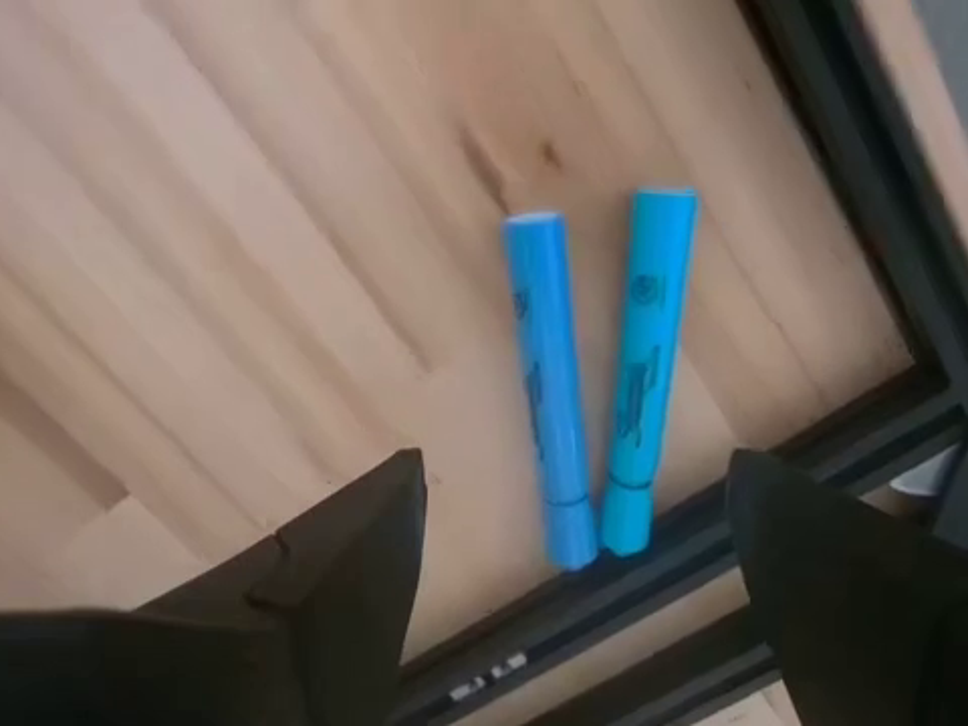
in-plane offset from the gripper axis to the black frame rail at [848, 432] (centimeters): 10 right and 4 down
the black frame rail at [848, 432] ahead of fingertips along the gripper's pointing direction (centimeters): 10
